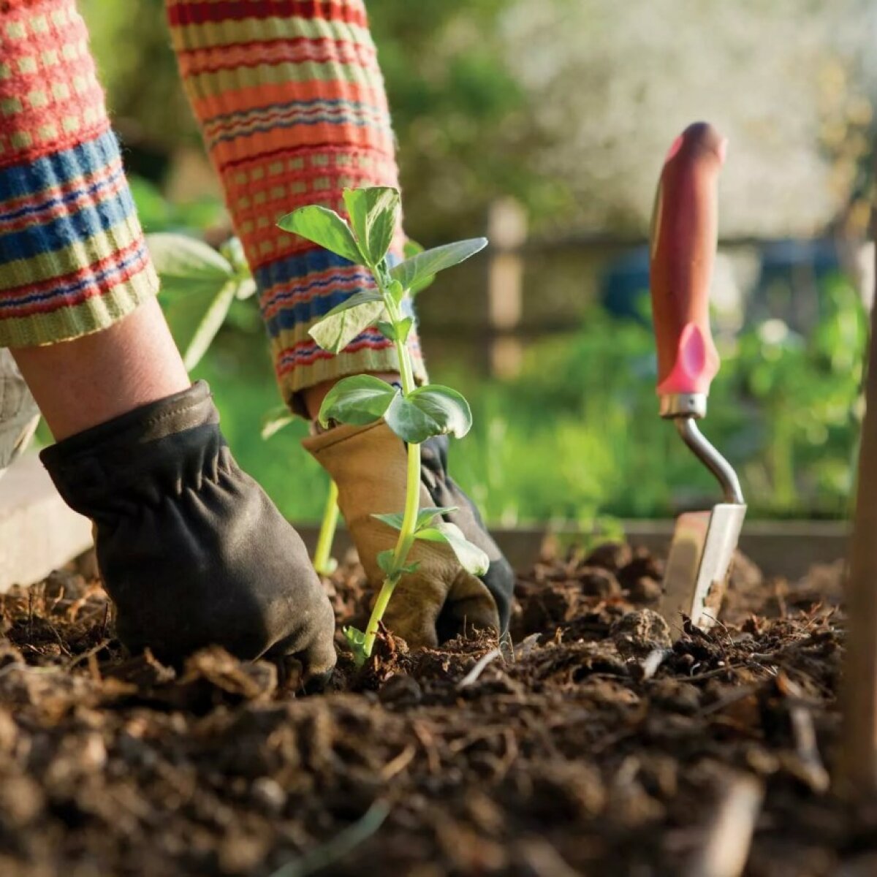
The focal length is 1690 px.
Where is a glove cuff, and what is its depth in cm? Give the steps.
Location: (139, 454)
Endpoints: (55, 486), (218, 424)
Size in pixels = sqrt((218 - 55)^2 + (486 - 424)^2) = 174 px
Physical size: about 7.7 cm
Distance = focal length * physical size / size in pixels = 1690 * 7.7 / 174 = 74.8 cm
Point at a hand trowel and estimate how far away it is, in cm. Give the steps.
Location: (692, 368)
Endpoints: (685, 130), (702, 628)
Size in pixels = sqrt((702 - 685)^2 + (628 - 130)^2) = 498 px
Physical size: about 27.2 cm
Distance = focal length * physical size / size in pixels = 1690 * 27.2 / 498 = 92.3 cm
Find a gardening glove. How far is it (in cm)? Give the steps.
Location: (193, 538)
Endpoints: (96, 428), (316, 683)
Size in pixels = sqrt((316 - 96)^2 + (683 - 428)^2) = 337 px
Physical size: about 15.0 cm
Distance = focal length * physical size / size in pixels = 1690 * 15.0 / 337 = 75.2 cm
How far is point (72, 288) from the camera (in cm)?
74.6
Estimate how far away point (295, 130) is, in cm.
92.7
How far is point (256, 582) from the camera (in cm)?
75.6
